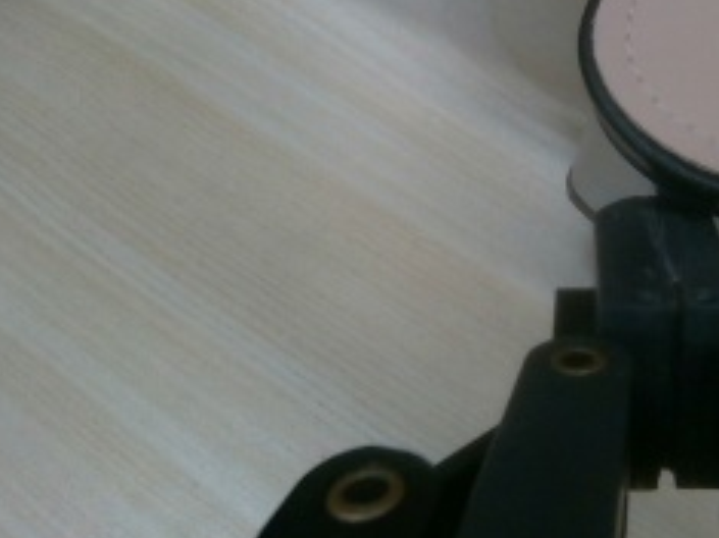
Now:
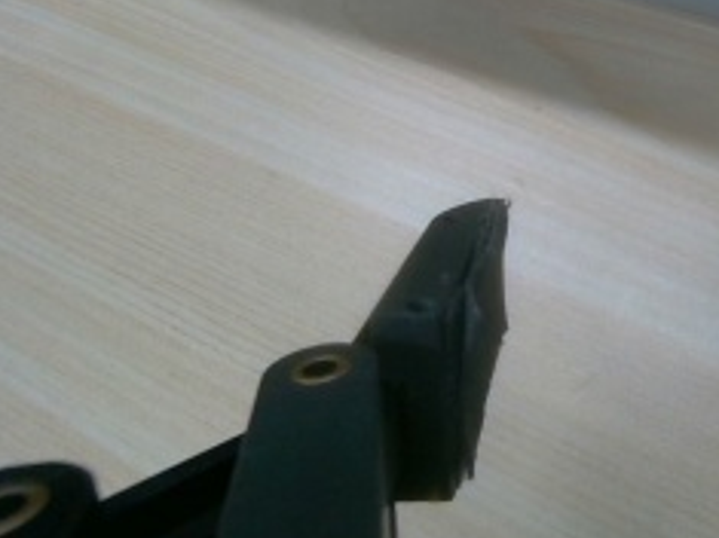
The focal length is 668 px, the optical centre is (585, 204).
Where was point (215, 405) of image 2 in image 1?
hidden
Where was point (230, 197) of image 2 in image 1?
[370, 255]
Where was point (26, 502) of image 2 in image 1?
on the gripper
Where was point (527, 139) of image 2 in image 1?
hidden
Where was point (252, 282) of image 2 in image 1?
[400, 364]
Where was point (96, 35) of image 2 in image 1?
[196, 15]
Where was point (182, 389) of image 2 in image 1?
hidden
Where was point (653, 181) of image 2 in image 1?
out of view
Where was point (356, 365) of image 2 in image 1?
on the gripper
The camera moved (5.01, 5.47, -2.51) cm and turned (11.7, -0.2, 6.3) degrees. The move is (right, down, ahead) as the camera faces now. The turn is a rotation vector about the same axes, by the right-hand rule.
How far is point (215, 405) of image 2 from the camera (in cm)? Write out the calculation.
Match in image 1: hidden, so can't triangulate
Estimated depth ≈ 16.2 cm
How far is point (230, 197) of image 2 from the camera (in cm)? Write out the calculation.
Match in image 1: (370, 255)
Lens distortion: small
Without the rotation = (370, 255) rotated by (-11.7, 0.2, -6.3) degrees = (379, 421)
Disparity in y = 421 − 197 = 224 px
Pixels from centre = 421 − 204 = 217 px
Depth = (focal length × move down − pixels from centre × move ahead) ÷ disparity = (668 × 5.47 − 217 × (-2.51)) ÷ 224 = (3653.96 − (-544.67)) ÷ 224 = 4198.63 ÷ 224 = 18.7 cm
